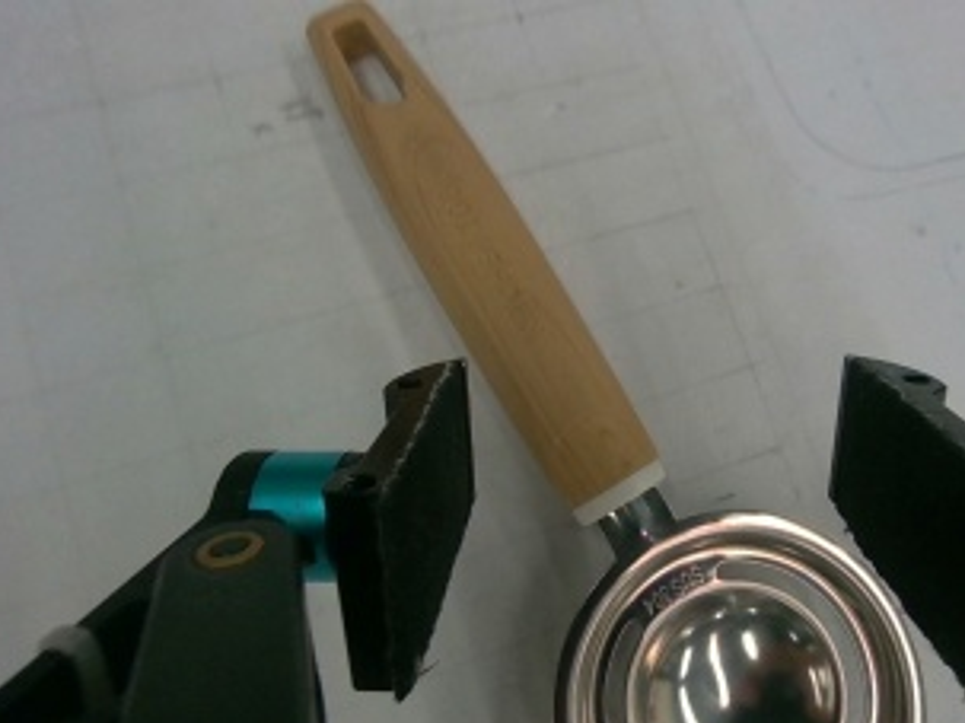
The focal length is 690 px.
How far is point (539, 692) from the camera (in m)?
0.134
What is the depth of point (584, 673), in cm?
13.0
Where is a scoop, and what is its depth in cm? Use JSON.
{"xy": [740, 660], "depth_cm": 13.6}
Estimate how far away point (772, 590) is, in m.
0.138
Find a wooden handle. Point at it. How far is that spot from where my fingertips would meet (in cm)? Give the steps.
Where the fingertips would meet: at (636, 434), depth: about 11.2 cm
Wooden handle: at (466, 237), depth: about 13.4 cm
Forward = object depth - fingertip depth = 13.4 - 11.2 = 2.2 cm
Right of the fingertips: about -3.1 cm
Down from the fingertips: about -3.7 cm
Distance = sqrt(forward^2 + right^2 + down^2) = sqrt(2.2^2 + (-3.1)^2 + (-3.7)^2) = 5.3 cm
